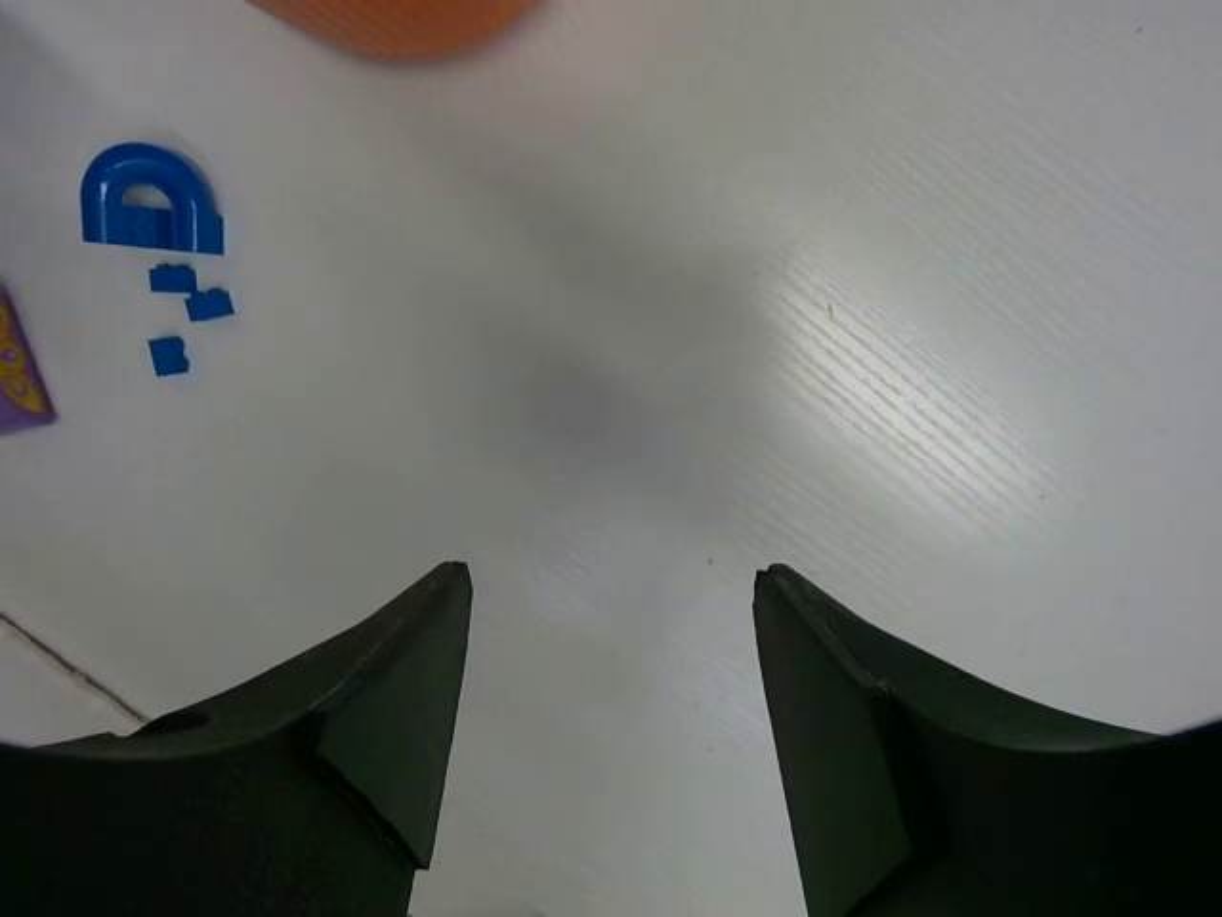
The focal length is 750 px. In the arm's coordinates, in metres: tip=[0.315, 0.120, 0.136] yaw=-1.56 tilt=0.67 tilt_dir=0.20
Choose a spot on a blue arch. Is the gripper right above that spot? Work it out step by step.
Blue arch: pixel (188, 228)
Going straight down, the gripper lands at: (672, 446)
Offset right in the picture ≈ -0.192 m
Offset up in the picture ≈ 0.086 m
Picture right, in the arm's axes = (cos(yaw), sin(yaw)) = (cos(-1.56), sin(-1.56)) = (0.011, -1.000)
Picture up, in the arm's axes = (-sin(yaw), cos(yaw)) = (1.000, 0.011)
Move = offset right × picture right + offset up × picture up = -0.192 × (0.011, -1.000) + 0.086 × (1.000, 0.011) = (0.084, 0.193) m
Goal = tip + move = (0.315, 0.120) + (0.084, 0.193) = (0.399, 0.313) m
Distance to move = √(0.084² + 0.193²) = 0.210 m
Lined up (within 0.02 m)? 0.210 ≥ 0.02, so no
